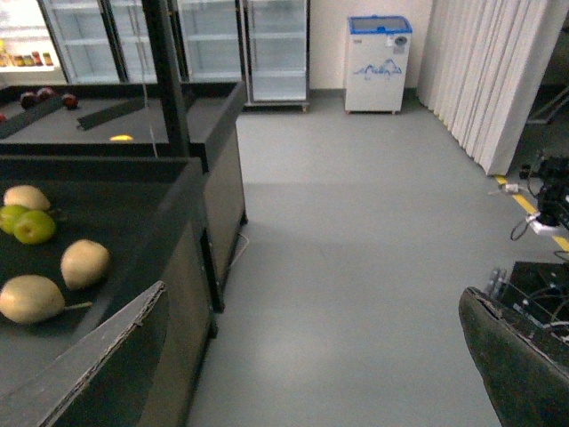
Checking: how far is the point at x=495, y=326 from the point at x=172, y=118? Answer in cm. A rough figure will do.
102 cm
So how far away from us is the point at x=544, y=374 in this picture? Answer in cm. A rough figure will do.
7 cm
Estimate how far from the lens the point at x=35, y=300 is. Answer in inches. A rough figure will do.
24 in
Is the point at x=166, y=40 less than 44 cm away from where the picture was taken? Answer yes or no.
no
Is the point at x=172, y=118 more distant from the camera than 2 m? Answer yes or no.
no
